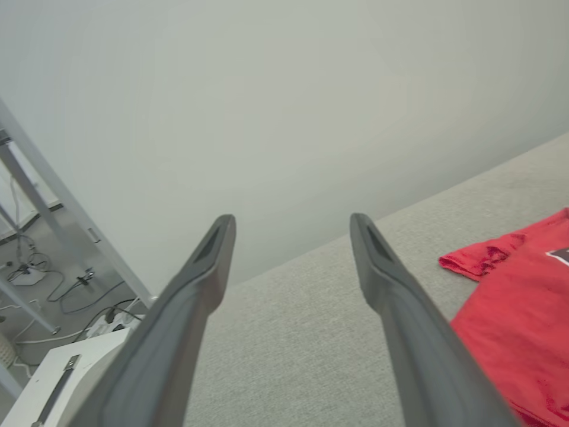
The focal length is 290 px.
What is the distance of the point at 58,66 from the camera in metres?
0.430

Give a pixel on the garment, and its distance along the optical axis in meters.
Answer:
[555,320], 0.207 meters

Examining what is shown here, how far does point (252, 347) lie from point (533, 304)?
0.262m

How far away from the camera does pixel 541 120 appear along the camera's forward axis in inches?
26.09

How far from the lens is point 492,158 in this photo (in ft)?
2.224

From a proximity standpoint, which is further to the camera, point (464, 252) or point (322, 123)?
point (322, 123)

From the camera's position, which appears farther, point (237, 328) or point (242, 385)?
point (237, 328)

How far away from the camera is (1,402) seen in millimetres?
873

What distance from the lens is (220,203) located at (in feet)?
1.958

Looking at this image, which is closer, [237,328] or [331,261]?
[237,328]

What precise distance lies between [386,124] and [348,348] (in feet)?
1.508

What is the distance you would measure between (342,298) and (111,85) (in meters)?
0.482

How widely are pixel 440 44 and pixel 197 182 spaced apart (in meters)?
0.536

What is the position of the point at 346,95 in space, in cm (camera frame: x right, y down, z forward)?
(11.8, -22.5, 54.2)

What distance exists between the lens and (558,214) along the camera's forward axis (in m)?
0.297

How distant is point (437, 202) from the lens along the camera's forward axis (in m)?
0.450

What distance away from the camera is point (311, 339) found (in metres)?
0.306

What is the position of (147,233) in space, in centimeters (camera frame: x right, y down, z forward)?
(-28.5, 4.1, 59.7)
